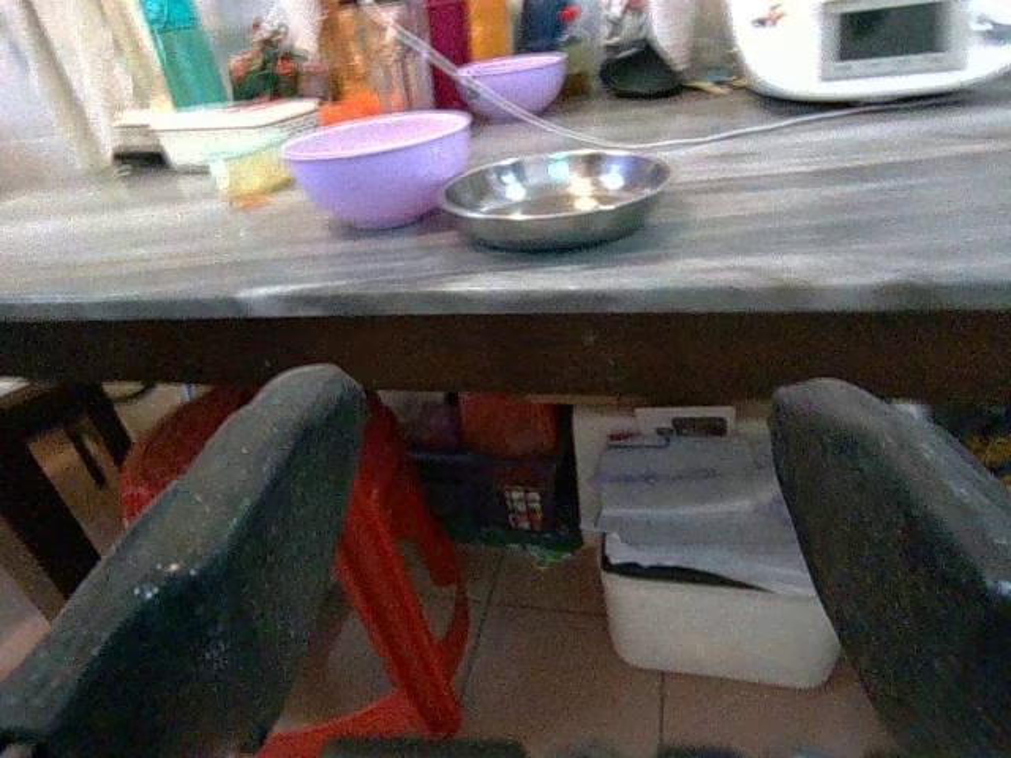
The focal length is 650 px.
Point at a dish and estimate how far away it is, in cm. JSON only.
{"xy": [553, 193], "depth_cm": 46.8}
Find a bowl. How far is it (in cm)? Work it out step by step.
Pixel: (376, 165)
Edge pixels: (297, 186), (468, 157)
Size in the image = √((468 - 297)² + (186 - 157)²) = 173 px
Real size ≈ 12.3 cm
Distance from the camera = focal length · real size / size in the image = 650 · 12.3 / 173 = 46.2 cm
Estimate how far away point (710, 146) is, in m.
0.572
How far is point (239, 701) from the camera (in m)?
0.065
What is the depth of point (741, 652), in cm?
85.5
